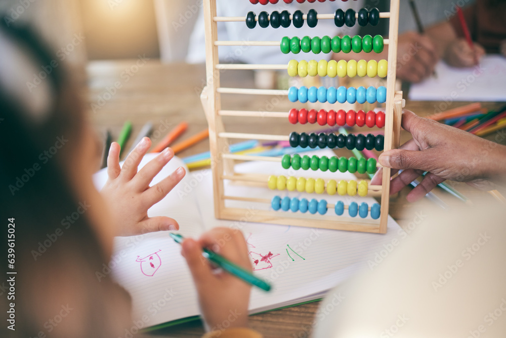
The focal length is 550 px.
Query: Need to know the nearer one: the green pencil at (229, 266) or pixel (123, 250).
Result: green pencil at (229, 266)
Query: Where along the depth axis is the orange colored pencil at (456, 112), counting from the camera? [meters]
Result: 0.928
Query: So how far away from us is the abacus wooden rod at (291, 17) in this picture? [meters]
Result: 0.665
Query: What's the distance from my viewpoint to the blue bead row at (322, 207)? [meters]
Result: 0.715
